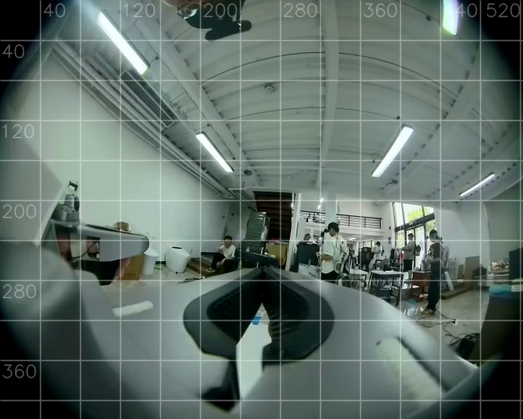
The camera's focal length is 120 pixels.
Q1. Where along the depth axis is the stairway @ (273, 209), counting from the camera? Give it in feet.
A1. Depth: 14.0ft.

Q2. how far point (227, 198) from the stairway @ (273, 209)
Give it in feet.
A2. The distance is about 5.8ft.

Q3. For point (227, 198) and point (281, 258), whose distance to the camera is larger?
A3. Farther: point (227, 198)

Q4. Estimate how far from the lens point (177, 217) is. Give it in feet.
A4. Close to 9.1ft.

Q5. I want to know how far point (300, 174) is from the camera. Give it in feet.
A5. That's 9.6ft.

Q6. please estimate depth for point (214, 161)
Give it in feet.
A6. Roughly 9.9ft from the viewpoint.

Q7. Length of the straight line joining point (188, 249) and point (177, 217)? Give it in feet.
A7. Straight line: 3.3ft.

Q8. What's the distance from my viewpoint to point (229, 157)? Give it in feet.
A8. I'd estimate 9.0ft.

